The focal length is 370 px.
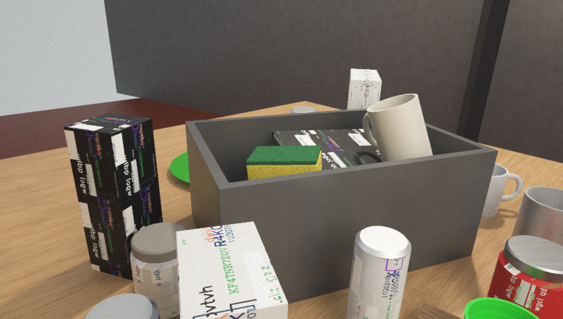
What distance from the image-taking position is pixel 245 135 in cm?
62.5

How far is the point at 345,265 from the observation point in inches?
18.43

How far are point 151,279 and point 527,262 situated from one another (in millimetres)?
399

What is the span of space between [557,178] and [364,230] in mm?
725

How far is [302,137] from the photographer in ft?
1.976

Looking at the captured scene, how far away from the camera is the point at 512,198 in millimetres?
689

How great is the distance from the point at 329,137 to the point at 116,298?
1.403 feet

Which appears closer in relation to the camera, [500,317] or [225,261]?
[225,261]

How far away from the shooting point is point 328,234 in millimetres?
440

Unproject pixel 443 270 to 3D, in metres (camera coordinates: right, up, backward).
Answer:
(0.230, -0.158, -0.524)

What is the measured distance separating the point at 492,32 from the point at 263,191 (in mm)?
2582

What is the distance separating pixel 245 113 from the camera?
132.3cm

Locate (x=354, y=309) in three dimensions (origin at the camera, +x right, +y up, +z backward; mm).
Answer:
(74, -152, -373)

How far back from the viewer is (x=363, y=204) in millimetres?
442

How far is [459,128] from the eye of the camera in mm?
2569

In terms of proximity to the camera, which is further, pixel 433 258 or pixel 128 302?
pixel 433 258

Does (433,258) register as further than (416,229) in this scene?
Yes
